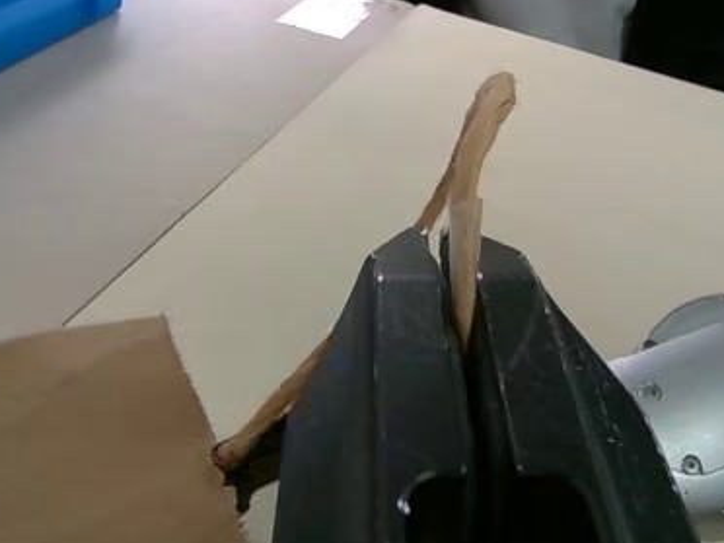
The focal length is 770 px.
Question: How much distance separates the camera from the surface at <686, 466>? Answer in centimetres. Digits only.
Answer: 19.6

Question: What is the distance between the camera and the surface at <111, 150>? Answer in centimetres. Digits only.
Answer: 44.1

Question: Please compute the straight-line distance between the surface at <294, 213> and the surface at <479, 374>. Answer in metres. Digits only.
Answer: 0.357

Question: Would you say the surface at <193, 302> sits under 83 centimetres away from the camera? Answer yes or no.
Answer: Yes.

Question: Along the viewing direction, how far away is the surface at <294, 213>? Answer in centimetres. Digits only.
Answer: 42.0

